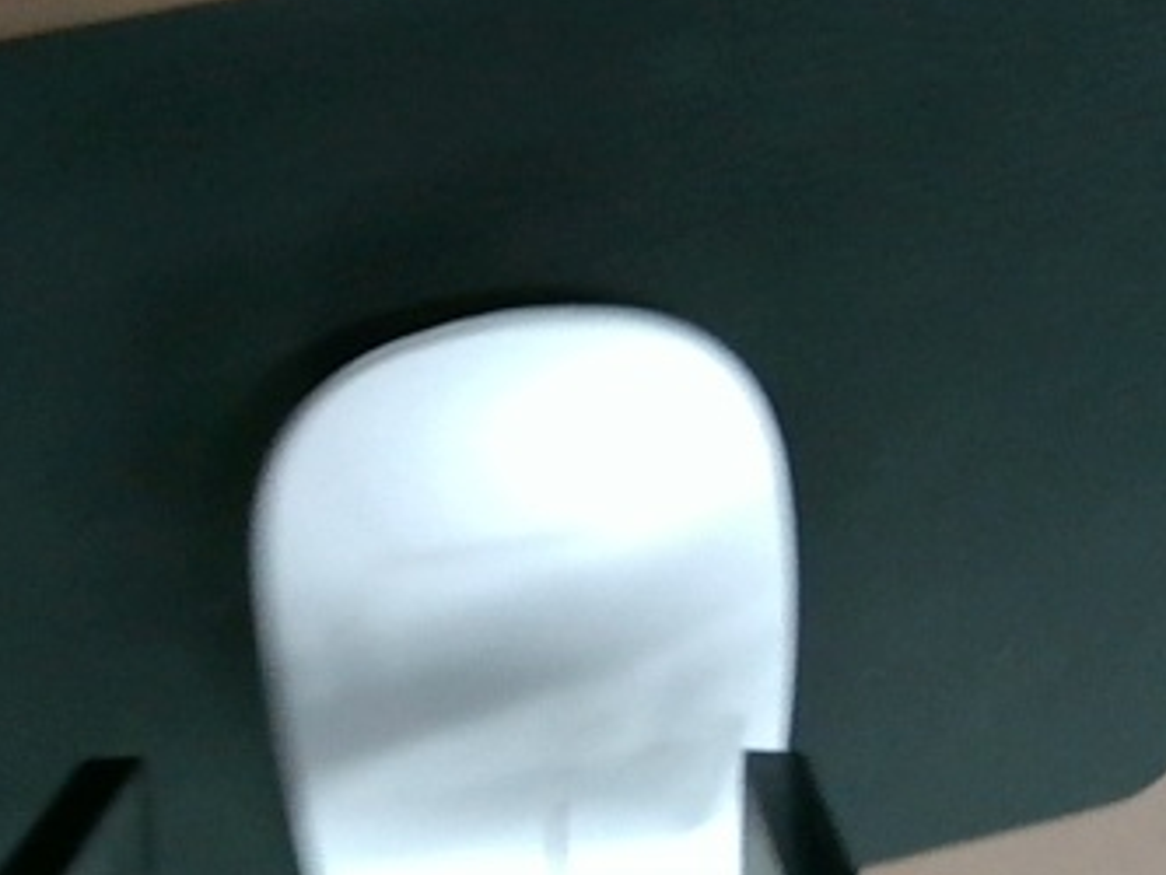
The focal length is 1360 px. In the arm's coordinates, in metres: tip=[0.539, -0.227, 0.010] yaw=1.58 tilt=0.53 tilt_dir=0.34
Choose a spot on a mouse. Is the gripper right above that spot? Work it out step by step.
Mouse: at (526, 516)
Spot straight below the gripper: (445, 796)
Offset right in the picture ≈ 0.011 m
Offset up in the picture ≈ 0.042 m
Picture right, in the arm's axes = (cos(yaw), sin(yaw)) = (cos(1.58), sin(1.58)) = (-0.009, 1.000)
Picture up, in the arm's axes = (-sin(yaw), cos(yaw)) = (-1.000, -0.009)
Move = offset right × picture right + offset up × picture up = 0.011 × (-0.009, 1.000) + 0.042 × (-1.000, -0.009) = (-0.042, 0.011) m
Goal = tip + move = (0.539, -0.227) + (-0.042, 0.011) = (0.497, -0.216) m
Length of the move = √((-0.042)² + 0.011²) = 0.043 m
Lined up (within 0.02 m)? 0.043 ≥ 0.02, so no
